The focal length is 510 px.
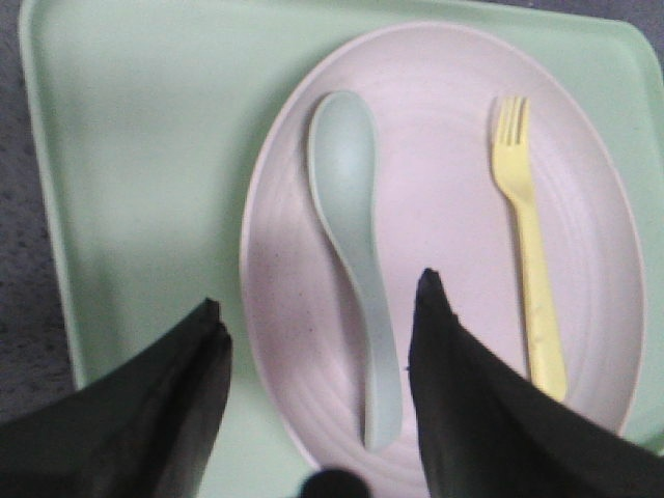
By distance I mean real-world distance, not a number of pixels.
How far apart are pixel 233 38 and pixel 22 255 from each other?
4.62 inches

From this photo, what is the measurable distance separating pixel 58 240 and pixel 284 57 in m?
0.12

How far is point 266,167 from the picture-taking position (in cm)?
20.3

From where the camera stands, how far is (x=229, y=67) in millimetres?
214

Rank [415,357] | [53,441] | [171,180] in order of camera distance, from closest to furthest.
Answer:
[53,441]
[415,357]
[171,180]

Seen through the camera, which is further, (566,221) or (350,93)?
(566,221)

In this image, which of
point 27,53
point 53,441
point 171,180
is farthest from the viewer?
point 171,180

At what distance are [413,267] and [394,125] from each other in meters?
0.07

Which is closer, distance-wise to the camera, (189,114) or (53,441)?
(53,441)

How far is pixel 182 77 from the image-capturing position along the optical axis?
0.668 feet

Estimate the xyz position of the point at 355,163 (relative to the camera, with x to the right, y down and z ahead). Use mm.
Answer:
(10, -28, 226)

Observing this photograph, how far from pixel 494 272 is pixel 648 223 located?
5.85 inches

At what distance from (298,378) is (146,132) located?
114 millimetres

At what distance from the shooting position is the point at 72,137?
177mm

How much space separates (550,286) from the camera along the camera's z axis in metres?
0.27

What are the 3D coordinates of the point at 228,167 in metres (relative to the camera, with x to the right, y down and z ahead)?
(-0.042, -0.024, 0.208)

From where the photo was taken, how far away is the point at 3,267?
0.17 m

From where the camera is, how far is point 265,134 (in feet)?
0.71

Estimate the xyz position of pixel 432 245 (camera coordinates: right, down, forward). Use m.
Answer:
(0.049, 0.010, 0.250)

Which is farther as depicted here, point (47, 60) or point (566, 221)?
point (566, 221)

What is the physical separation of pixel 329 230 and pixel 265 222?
2.7 centimetres

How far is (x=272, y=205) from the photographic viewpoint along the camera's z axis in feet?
0.70

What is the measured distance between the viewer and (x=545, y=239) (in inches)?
11.37
